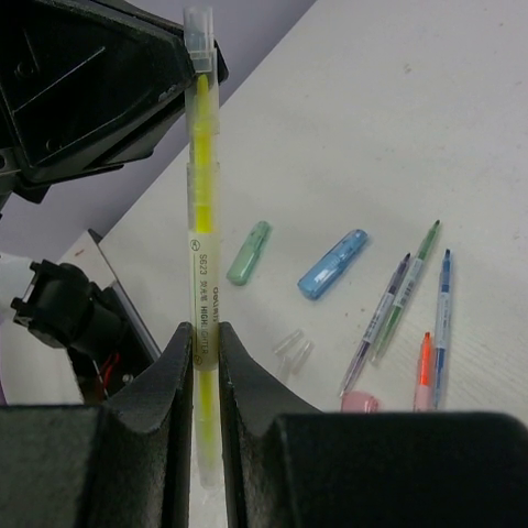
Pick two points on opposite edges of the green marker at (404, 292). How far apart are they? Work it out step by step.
True size ≈ 14.3 cm
Opposite edges: (372, 362), (438, 221)
Size in the image = √((438 − 372)² + (362 − 221)²) = 156 px
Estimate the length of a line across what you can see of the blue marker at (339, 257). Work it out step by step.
True size ≈ 8.5 cm
Opposite edges: (304, 294), (365, 232)
Size in the image = √((365 − 304)² + (294 − 232)²) = 87 px
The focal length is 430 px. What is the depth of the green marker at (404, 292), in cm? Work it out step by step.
Distance = focal length × true size / size in the image = 430 × 14.3 / 156 = 39.4 cm
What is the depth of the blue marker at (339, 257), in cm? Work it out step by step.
Distance = focal length × true size / size in the image = 430 × 8.5 / 87 = 42.0 cm
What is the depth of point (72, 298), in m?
0.495
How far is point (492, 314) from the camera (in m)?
0.327
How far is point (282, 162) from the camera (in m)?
0.576
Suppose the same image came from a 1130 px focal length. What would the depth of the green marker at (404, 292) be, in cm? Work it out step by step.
Distance = focal length × true size / size in the image = 1130 × 14.3 / 156 = 103.6 cm
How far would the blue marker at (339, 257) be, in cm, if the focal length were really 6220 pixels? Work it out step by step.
Distance = focal length × true size / size in the image = 6220 × 8.5 / 87 = 607.7 cm
